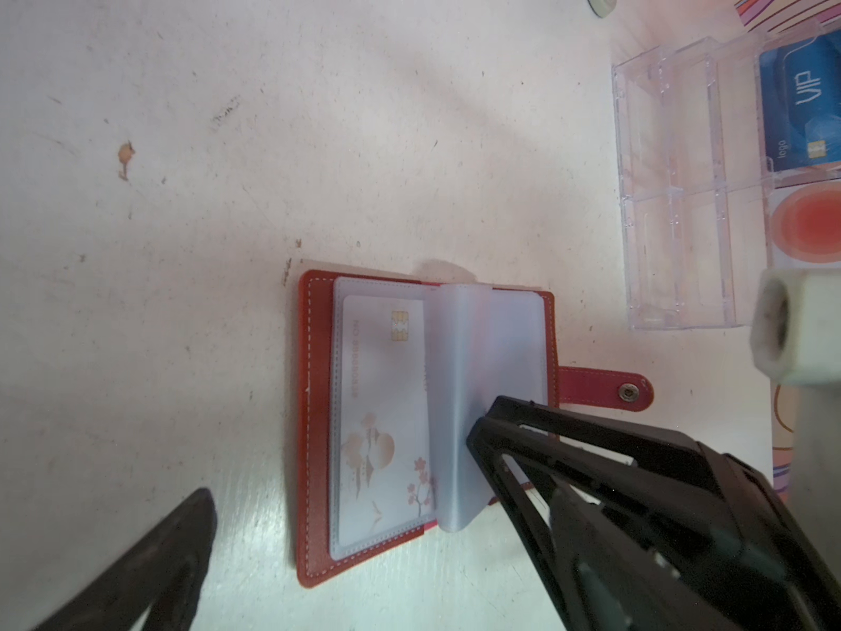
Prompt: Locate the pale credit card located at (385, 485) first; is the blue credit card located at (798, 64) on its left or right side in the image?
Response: right

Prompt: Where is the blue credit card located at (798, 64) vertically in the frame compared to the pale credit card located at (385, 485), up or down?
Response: up

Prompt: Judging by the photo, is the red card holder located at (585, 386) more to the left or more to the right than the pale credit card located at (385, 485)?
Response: right

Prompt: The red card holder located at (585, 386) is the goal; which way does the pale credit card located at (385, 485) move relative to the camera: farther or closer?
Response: farther

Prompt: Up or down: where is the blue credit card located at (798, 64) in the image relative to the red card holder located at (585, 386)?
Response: up

